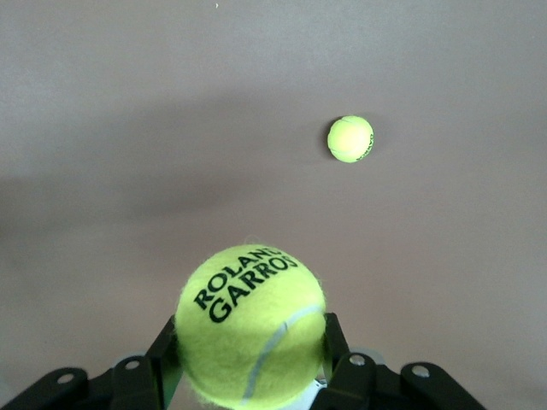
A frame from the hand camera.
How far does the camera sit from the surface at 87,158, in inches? 20.6 inches
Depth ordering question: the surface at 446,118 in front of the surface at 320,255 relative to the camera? yes
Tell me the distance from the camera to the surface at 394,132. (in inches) 20.6 inches
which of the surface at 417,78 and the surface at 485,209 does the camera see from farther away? the surface at 485,209
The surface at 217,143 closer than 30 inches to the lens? yes
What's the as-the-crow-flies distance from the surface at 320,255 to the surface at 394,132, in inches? 9.8 inches
